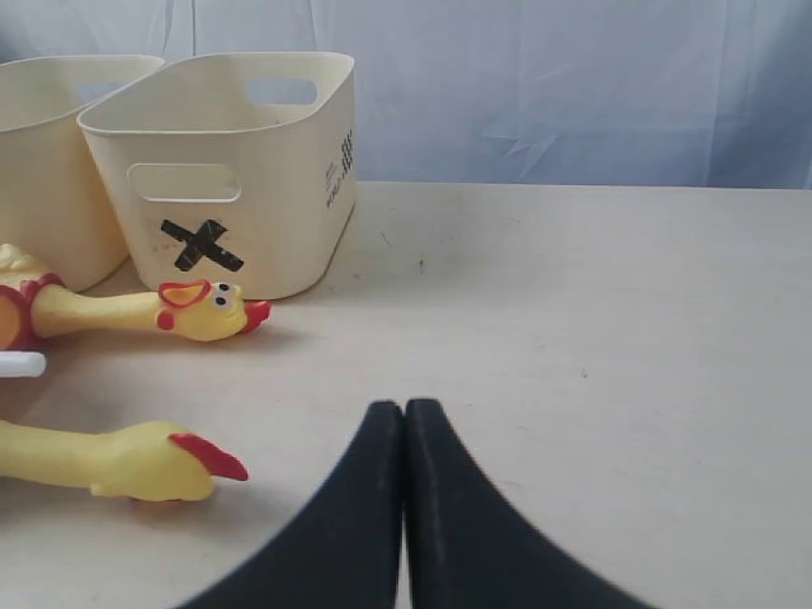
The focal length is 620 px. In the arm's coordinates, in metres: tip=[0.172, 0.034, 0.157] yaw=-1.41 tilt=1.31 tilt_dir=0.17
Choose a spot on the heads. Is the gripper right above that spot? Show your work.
Heads: at (204, 311)
Going straight down, the gripper lands: below the image
Error right in the image ≈ -0.139 m
Error up in the image ≈ 0.259 m
Image right, in the arm's axes = (cos(yaw), sin(yaw)) = (cos(-1.41), sin(-1.41)) = (0.160, -0.987)
Image up, in the arm's axes = (-sin(yaw), cos(yaw)) = (0.987, 0.160)
Move = error right × image right + error up × image up = -0.139 × (0.160, -0.987) + 0.259 × (0.987, 0.160) = (0.233, 0.179) m
Goal = tip + move = (0.172, 0.034) + (0.233, 0.179) = (0.405, 0.213) m
Distance to move = √(0.233² + 0.179²) = 0.294 m
Lined up (within 0.02 m)? 0.294 ≥ 0.02, so no
